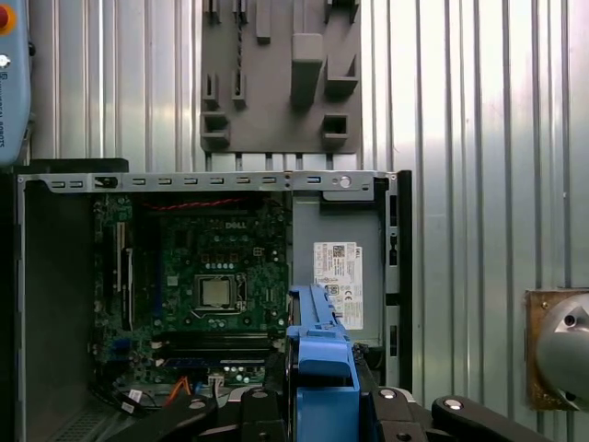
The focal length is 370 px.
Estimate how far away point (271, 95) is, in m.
0.47
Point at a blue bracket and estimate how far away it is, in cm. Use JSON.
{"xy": [328, 410], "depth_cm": 11.6}
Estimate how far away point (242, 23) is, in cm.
46.9
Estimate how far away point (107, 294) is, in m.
0.45
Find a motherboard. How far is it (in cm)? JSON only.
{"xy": [190, 296], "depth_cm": 45.8}
